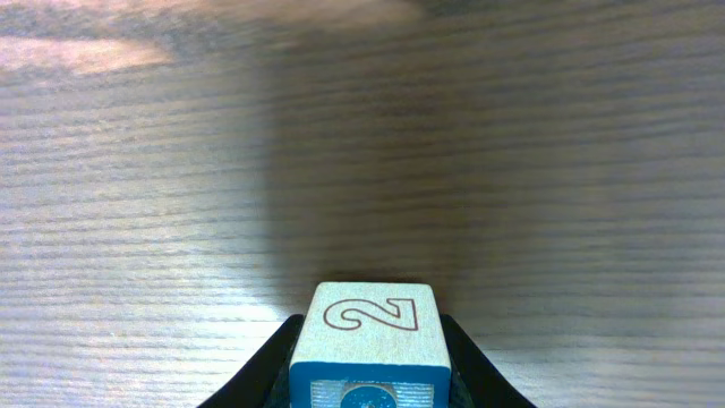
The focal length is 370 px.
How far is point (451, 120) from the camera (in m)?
0.09
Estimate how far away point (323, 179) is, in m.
0.09
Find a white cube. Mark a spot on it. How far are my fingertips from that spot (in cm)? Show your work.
Where the fingertips would meet: pixel (361, 334), depth ~ 9.5 cm
White cube: pixel (370, 362), depth ~ 6.6 cm
Ahead = object depth - fingertip depth = 6.6 - 9.5 = -2.9 cm
Right of the fingertips ~ 0.2 cm
Down from the fingertips ~ -0.5 cm
Distance = sqrt(ahead**2 + right**2 + down**2) = sqrt((-2.9)**2 + 0.2**2 + (-0.5)**2) = 2.9 cm
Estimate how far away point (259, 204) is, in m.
0.10
